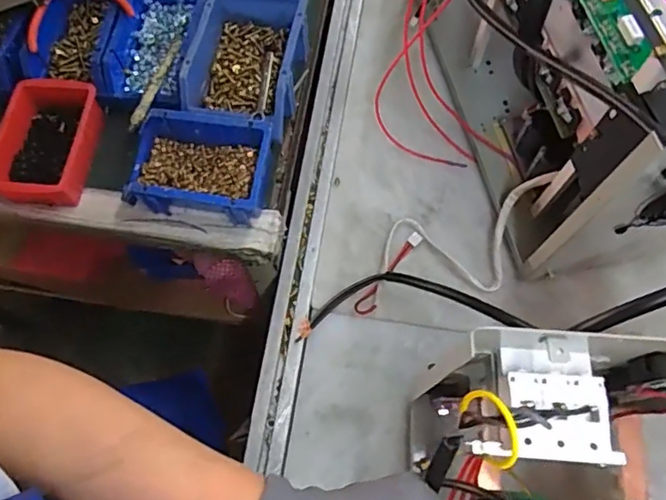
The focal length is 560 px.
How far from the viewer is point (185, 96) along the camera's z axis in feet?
2.04

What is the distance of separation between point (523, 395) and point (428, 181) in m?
0.38

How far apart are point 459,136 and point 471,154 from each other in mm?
27

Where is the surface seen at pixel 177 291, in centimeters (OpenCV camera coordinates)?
(-26.8, 7.0, 96.4)

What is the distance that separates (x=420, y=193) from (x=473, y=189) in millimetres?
63

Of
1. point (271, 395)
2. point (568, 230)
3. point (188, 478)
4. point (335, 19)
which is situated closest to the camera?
point (188, 478)

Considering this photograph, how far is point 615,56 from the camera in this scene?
1.418ft

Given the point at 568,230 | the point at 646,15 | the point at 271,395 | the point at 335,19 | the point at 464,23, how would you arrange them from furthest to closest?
the point at 335,19
the point at 464,23
the point at 271,395
the point at 568,230
the point at 646,15

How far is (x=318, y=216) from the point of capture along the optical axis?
0.67 metres

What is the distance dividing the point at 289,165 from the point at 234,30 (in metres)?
0.19

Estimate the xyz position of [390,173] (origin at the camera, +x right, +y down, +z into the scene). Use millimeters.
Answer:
(69, -93, 676)

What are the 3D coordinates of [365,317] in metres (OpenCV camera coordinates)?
(0.035, 0.073, 0.618)

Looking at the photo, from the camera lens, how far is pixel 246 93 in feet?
2.15

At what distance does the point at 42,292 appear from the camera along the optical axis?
991 mm

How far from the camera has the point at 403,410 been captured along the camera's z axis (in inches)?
23.21

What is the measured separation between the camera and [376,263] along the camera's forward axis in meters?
0.63

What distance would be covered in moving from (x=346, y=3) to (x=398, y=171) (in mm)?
277

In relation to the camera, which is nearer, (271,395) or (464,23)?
(271,395)

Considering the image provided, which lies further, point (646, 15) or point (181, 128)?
point (181, 128)

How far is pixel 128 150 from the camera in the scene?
64.6cm

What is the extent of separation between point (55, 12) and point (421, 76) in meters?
0.47

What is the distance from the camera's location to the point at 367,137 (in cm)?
69.2
